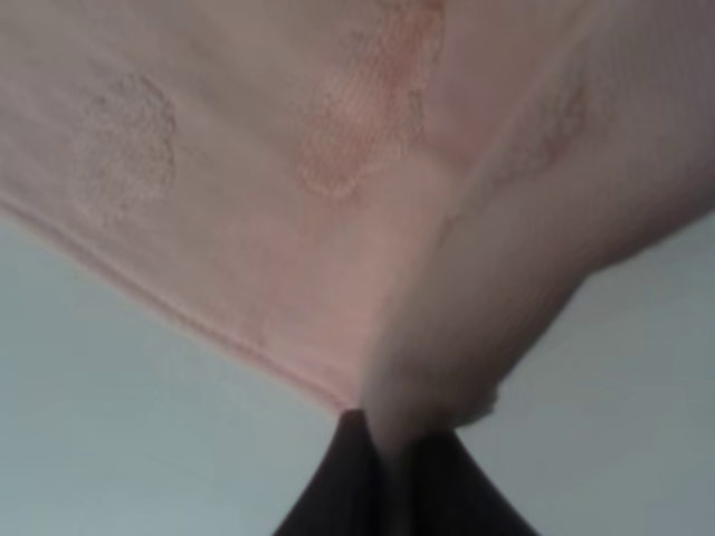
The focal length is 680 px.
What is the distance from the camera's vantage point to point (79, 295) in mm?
182

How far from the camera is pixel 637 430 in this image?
0.176 meters

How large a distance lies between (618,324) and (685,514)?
5.4 centimetres

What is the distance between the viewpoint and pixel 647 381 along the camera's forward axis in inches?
6.87

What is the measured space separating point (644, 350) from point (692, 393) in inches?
0.65

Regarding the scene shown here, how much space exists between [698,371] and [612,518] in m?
0.044

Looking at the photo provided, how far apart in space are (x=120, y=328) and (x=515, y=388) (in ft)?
0.347

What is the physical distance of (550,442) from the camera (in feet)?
0.584

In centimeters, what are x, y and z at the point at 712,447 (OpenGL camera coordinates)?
(9.1, -4.7, -17.6)

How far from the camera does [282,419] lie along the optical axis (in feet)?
0.597

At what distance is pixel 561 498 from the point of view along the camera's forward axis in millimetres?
180

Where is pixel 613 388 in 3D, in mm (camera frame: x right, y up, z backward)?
(66, -31, -176)

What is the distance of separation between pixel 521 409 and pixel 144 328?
0.102m

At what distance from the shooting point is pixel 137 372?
0.606ft

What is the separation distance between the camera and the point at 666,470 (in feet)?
0.582

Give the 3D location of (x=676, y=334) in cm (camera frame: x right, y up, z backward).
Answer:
(8.0, -1.7, -17.2)

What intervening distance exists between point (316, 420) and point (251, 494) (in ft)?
0.090

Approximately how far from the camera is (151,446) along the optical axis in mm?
186
